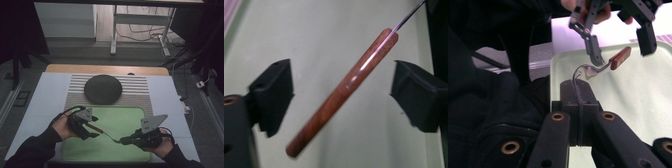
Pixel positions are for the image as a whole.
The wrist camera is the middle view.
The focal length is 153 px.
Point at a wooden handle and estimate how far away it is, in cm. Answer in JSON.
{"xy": [343, 93], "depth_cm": 9.8}
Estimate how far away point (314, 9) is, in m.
0.227
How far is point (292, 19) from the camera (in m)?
0.219
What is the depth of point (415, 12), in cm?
22.7
